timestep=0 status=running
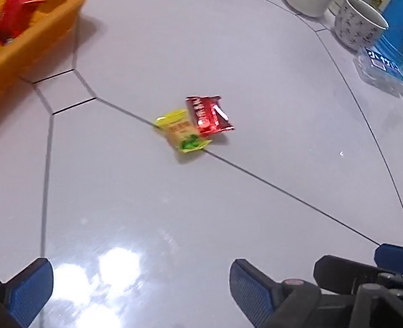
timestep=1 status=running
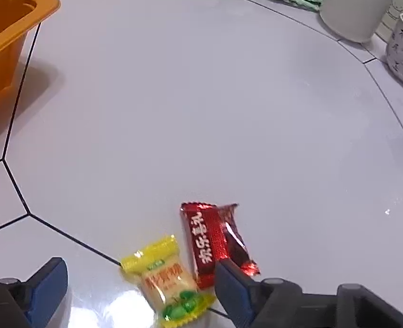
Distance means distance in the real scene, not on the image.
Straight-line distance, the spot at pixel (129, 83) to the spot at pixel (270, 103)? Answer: ~11.9 centimetres
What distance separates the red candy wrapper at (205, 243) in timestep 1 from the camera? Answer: ~19.0 centimetres
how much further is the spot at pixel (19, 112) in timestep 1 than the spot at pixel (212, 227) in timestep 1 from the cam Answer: ~3.3 centimetres
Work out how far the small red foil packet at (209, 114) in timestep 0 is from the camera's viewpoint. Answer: ~33.3 centimetres
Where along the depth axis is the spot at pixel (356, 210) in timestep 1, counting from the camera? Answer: ~25.2 centimetres
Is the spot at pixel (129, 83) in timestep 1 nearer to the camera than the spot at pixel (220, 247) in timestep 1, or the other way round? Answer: The spot at pixel (220, 247) in timestep 1
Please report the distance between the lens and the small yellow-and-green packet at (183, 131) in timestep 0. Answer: ~31.0 centimetres
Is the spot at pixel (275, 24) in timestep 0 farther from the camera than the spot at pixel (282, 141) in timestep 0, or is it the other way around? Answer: The spot at pixel (275, 24) in timestep 0
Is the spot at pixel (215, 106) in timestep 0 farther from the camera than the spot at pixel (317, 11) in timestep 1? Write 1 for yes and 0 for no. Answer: 0
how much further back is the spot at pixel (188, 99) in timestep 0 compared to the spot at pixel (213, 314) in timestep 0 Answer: ~10.7 centimetres
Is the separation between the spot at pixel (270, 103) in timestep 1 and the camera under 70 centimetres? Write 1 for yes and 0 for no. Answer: 1
